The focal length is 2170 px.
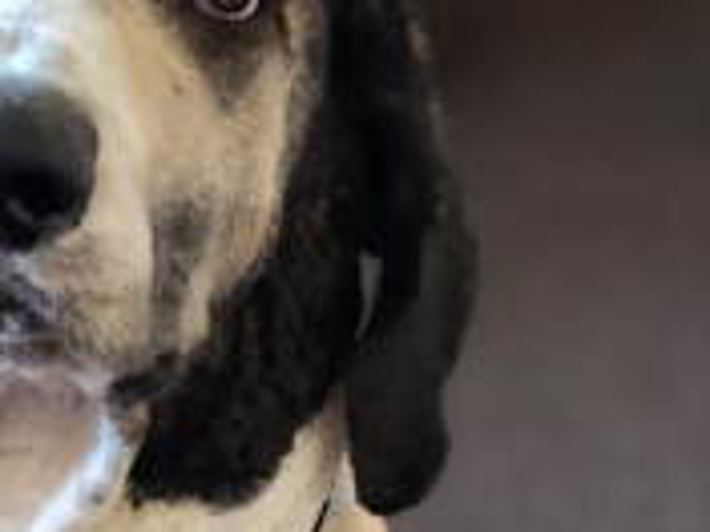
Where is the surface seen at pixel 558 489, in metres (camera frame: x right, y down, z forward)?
(0.17, 0.19, 1.82)

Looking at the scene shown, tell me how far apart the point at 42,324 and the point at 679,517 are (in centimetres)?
128

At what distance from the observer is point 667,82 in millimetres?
2491

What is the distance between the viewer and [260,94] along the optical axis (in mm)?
638

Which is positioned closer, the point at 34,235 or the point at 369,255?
the point at 34,235

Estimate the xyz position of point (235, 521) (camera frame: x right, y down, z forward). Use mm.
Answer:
(-39, 83, 700)

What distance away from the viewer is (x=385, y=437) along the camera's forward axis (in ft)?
2.32

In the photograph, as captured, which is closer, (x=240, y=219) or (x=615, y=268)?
(x=240, y=219)

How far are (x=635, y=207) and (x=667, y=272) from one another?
127mm

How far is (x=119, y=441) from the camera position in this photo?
666 mm

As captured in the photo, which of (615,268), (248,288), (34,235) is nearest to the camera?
(34,235)

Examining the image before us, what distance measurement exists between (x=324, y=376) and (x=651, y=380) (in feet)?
4.23

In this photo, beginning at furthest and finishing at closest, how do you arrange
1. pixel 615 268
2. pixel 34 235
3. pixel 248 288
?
pixel 615 268 > pixel 248 288 > pixel 34 235

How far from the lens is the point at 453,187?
70 centimetres

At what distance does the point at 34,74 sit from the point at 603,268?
1616 millimetres

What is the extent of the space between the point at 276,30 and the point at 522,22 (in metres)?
2.02

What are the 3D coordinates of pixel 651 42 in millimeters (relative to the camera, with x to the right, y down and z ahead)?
(351, -266, 2590)

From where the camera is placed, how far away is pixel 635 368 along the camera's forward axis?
1985 millimetres

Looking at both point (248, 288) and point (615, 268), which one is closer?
point (248, 288)

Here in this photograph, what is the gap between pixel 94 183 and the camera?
556mm

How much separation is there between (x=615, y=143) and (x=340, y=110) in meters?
1.70

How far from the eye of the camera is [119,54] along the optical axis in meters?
0.58

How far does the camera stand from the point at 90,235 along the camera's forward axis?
1.84ft
